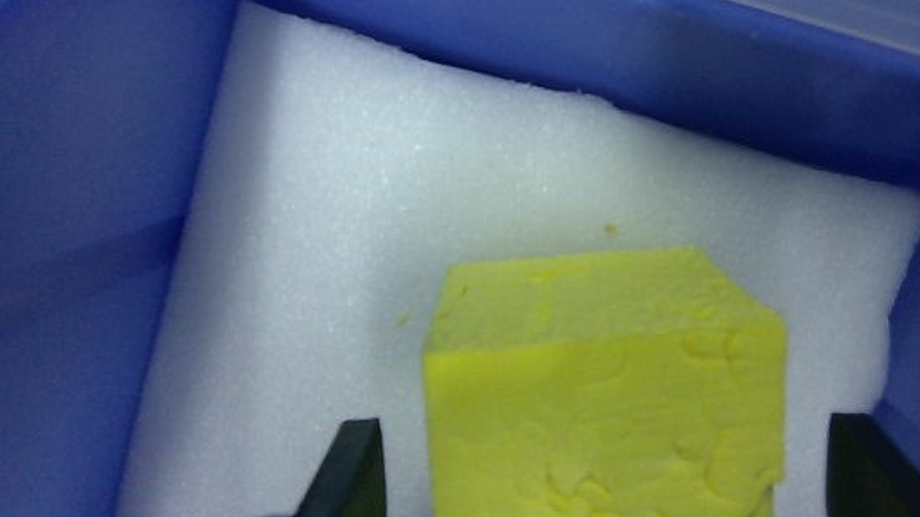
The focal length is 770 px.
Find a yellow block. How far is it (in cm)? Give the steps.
Location: (604, 387)
Endpoints: (427, 404), (782, 404)
Span in pixels = 782 - 427 = 355 px
Actual span ~ 5.8 cm
Distance from the camera = focal length * actual span / span in pixels = 770 * 5.8 / 355 = 12.6 cm
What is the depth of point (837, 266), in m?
0.18
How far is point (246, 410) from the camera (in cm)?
18.1
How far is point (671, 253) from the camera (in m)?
0.17
